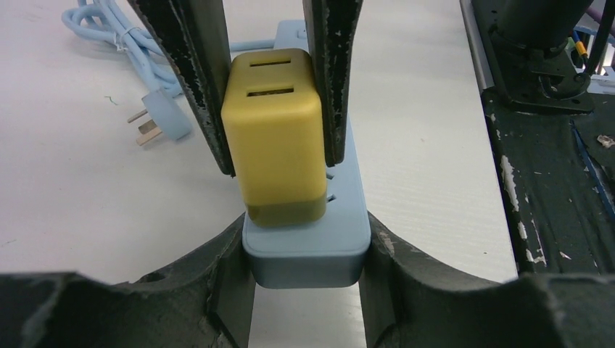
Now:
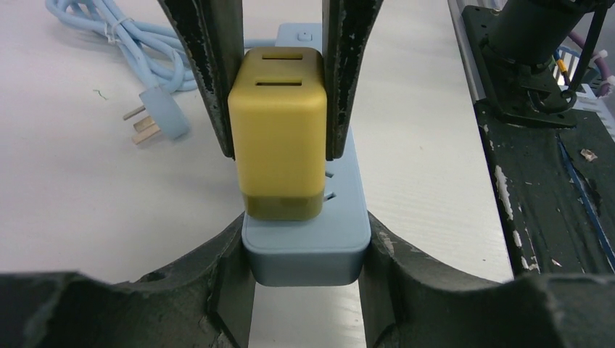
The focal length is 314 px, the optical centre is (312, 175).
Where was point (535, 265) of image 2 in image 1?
[541, 258]
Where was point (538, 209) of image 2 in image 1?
[547, 199]
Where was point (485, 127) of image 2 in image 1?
[492, 117]
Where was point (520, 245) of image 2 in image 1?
[525, 237]
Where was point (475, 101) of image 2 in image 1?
[482, 90]
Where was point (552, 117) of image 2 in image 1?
[566, 103]
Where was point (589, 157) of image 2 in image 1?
[606, 144]
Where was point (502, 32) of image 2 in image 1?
[510, 17]
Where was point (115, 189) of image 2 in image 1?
[123, 190]
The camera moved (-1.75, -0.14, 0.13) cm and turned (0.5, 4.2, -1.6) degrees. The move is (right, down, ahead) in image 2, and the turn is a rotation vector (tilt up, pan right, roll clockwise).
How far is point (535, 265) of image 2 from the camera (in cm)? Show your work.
In image 1: (541, 258)
Lens distortion: small
Without the rotation = (541, 258) rotated by (-0.5, -4.2, 1.6) degrees = (506, 263)
Shift in x = 506 - 535 = -29 px
Pixels from centre = 506 - 312 = 194 px
Depth = (focal length · move right - pixels from centre · move ahead) / shift = (314 · (-1.75) - 194 · 0.13) / (-29) = (-549.5 - 25.22) / (-29) = -574.72 / (-29) = 19.8 cm
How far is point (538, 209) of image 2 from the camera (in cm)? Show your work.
In image 1: (547, 199)
Lens distortion: small
Without the rotation = (547, 199) rotated by (-0.5, -4.2, 1.6) degrees = (512, 206)
Shift in x = 512 - 538 = -26 px
Pixels from centre = 512 - 312 = 200 px
Depth = (focal length · move right - pixels from centre · move ahead) / shift = (314 · (-1.75) - 200 · 0.13) / (-26) = (-549.5 - 26) / (-26) = -575.5 / (-26) = 22.1 cm
